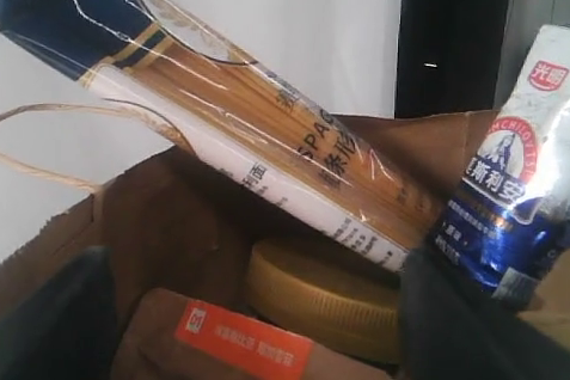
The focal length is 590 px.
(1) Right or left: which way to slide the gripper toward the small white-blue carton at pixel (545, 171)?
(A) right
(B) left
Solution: (A) right
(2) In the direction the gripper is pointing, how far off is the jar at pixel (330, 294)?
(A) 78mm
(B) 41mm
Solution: (A) 78mm
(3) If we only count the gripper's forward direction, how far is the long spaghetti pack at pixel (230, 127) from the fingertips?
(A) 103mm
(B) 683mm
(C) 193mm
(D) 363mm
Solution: (A) 103mm
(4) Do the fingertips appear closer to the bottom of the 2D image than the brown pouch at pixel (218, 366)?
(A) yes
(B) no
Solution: (B) no
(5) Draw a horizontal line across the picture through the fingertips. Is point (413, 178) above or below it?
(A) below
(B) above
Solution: (B) above
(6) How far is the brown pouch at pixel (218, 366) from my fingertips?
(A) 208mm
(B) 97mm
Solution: (B) 97mm
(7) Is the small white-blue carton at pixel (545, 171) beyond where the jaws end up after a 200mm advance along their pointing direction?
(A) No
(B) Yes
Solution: (A) No
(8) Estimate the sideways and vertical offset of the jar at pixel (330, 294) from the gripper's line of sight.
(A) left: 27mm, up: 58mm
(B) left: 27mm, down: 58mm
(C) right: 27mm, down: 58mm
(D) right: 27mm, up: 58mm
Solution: (C) right: 27mm, down: 58mm
